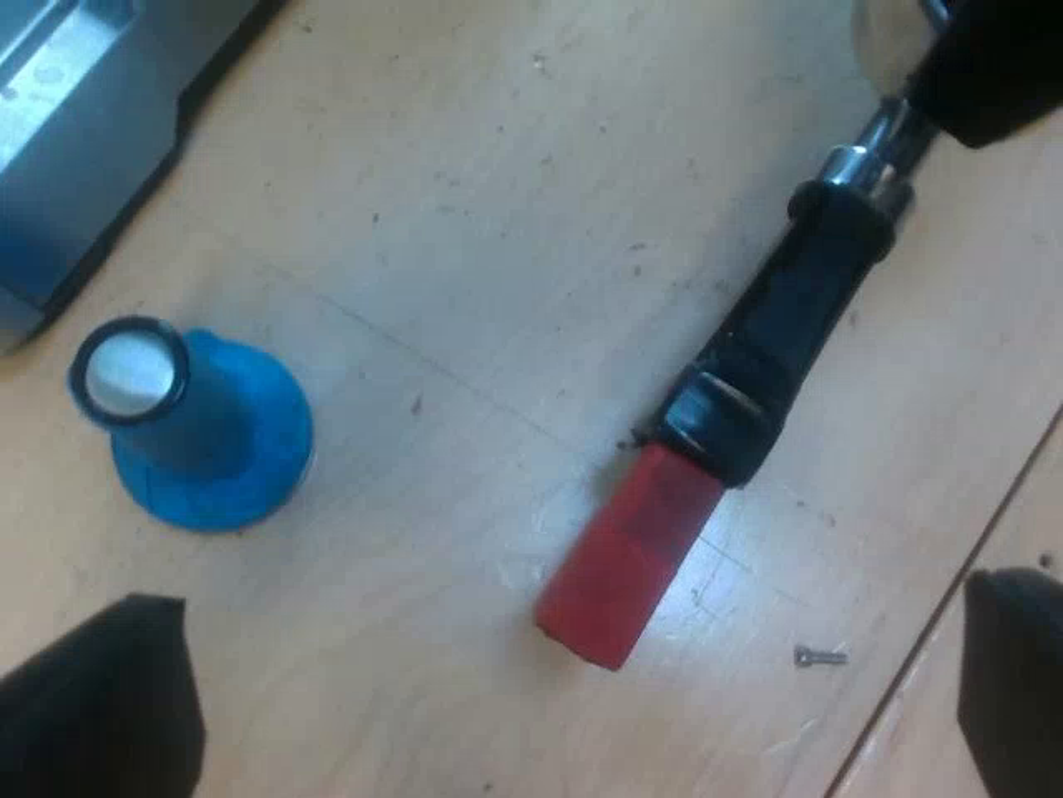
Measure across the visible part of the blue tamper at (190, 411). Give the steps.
Actual size ≈ 4.8 cm
Edges: (153, 513), (217, 338)
Size in pixels = √((217 - 153)² + (513 - 338)²) = 186 px
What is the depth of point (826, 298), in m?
0.23
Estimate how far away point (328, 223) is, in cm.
28.8
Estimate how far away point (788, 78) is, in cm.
30.2
